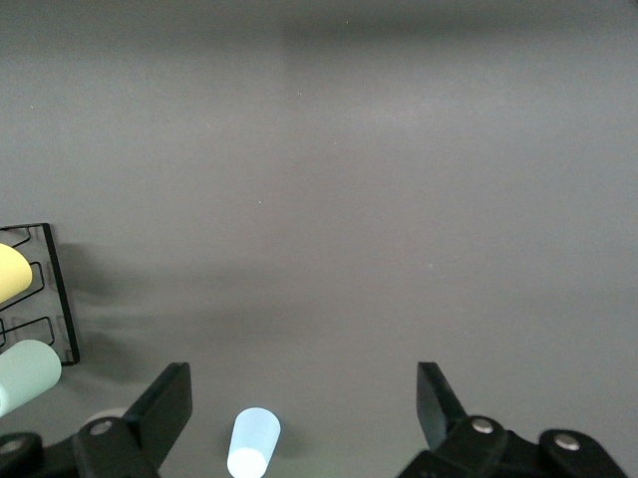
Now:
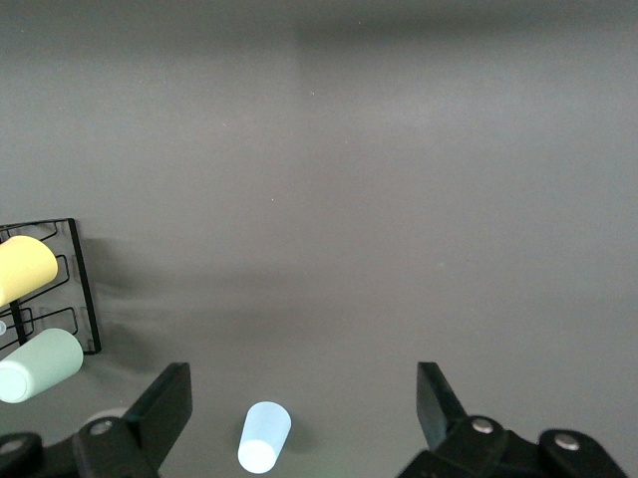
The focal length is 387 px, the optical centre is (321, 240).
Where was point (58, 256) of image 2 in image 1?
[32, 263]
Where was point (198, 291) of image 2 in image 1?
[183, 297]
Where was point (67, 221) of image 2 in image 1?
[41, 226]
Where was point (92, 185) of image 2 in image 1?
[68, 188]
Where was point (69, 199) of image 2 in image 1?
[43, 203]
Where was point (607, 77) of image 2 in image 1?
[589, 80]
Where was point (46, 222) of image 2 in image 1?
[18, 227]
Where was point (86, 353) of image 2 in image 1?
[64, 364]
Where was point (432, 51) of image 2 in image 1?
[419, 52]
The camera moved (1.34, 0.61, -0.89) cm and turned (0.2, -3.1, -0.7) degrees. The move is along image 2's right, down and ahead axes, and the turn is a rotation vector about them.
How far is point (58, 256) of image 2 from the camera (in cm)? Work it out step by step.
Match in image 1: (32, 263)
Lens distortion: small
With the camera's turn undone = (32, 263) rotated by (-0.2, 3.1, 0.7) degrees = (63, 260)
Parallax in x = 63 - 58 = 5 px, too small to triangulate
Depth by eye ≈ 60.9 cm
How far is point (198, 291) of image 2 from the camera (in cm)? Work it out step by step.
Match in image 1: (183, 297)
Lens distortion: small
With the camera's turn undone = (183, 297) rotated by (-0.2, 3.1, 0.7) degrees = (205, 296)
Parallax in x = 205 - 198 = 7 px, too small to triangulate
Depth by eye ≈ 60.7 cm
